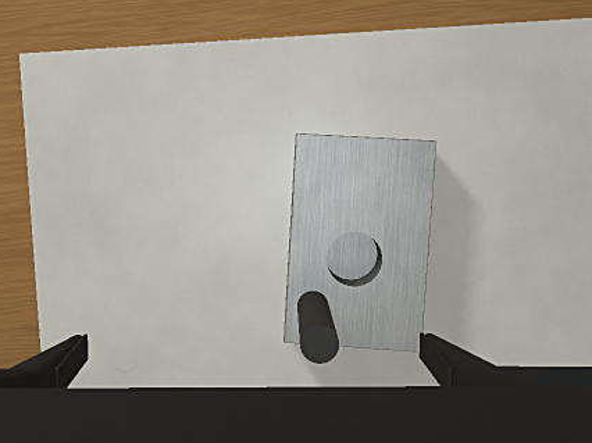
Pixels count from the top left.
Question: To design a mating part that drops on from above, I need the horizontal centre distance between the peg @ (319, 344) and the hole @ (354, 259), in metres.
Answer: 0.030 m

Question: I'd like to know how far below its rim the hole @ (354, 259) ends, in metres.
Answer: 0.015 m

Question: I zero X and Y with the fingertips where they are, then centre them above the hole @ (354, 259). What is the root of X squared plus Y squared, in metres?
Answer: 0.042 m

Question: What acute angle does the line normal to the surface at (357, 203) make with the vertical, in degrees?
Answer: 0°

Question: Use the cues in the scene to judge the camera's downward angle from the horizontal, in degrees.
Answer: 83°

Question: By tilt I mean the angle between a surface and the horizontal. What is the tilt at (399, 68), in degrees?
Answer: 0°

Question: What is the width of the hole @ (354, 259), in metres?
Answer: 0.027 m

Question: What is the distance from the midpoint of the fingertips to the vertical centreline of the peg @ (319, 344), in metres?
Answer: 0.029 m

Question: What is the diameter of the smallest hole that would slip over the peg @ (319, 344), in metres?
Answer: 0.015 m

